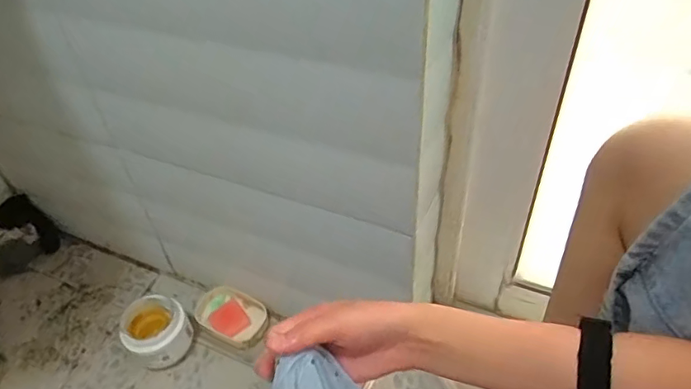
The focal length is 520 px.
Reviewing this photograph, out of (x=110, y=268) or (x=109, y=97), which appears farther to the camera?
(x=110, y=268)

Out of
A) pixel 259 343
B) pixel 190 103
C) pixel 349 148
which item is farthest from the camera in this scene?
pixel 259 343

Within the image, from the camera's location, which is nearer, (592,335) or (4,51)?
(592,335)

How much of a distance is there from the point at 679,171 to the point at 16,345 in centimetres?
99.0

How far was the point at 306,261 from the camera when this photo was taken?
0.74 metres

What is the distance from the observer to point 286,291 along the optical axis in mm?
827

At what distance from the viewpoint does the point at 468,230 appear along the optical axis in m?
0.76

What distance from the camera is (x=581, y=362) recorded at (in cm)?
38.7

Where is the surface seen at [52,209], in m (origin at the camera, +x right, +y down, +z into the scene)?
(-0.581, 0.029, 1.026)

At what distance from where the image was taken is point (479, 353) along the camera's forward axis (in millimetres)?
403

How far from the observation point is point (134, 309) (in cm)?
82.5

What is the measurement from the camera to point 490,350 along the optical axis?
404mm

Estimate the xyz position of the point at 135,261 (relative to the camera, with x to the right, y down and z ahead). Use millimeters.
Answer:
(-407, 130, 1004)

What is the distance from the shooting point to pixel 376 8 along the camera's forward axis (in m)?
0.43

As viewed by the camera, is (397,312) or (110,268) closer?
(397,312)

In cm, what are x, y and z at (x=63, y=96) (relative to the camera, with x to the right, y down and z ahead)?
(-39.8, -13.9, 73.3)

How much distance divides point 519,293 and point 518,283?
18mm

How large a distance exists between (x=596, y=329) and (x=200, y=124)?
475 millimetres

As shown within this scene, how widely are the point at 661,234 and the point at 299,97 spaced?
343mm

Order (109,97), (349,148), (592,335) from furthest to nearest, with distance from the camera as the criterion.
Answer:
(109,97) → (349,148) → (592,335)

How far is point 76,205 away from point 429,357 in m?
0.80

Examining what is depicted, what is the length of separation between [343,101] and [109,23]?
0.28 metres

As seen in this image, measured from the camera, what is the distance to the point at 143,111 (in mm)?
667
